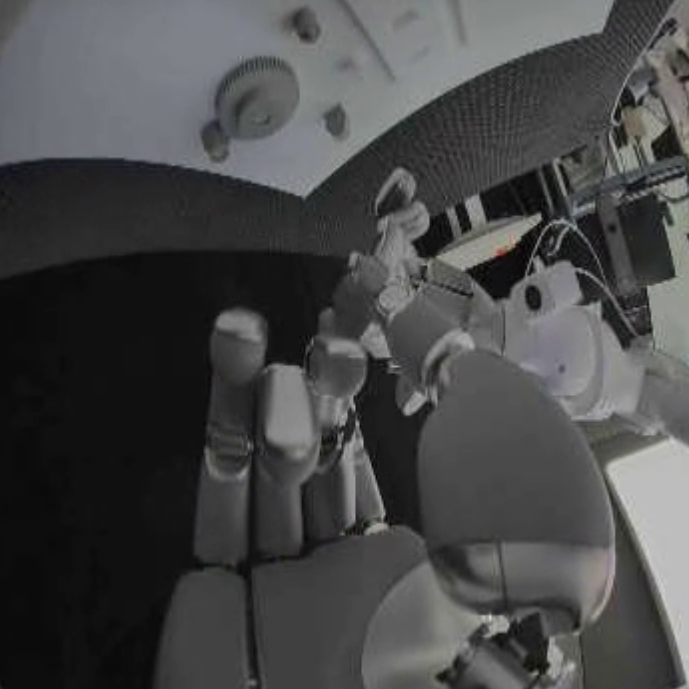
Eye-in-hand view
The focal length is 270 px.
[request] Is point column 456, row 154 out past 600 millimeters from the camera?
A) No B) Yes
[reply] A)
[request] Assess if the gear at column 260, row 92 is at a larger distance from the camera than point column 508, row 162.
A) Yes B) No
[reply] B)
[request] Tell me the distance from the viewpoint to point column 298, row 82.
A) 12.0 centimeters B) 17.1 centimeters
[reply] B)
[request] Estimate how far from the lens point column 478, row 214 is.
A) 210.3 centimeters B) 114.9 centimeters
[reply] B)
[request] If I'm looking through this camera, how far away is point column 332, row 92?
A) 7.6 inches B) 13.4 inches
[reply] A)
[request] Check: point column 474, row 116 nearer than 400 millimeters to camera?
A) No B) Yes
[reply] B)
